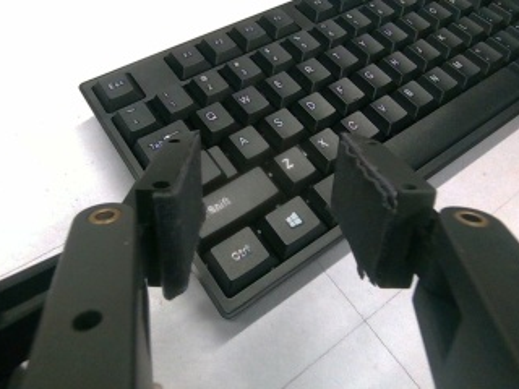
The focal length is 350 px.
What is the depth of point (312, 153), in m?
0.15
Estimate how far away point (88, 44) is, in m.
0.20
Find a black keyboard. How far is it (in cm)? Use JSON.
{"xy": [412, 73], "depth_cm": 17.7}
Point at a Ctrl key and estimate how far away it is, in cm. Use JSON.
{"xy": [239, 260], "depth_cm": 12.4}
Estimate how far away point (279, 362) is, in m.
0.12
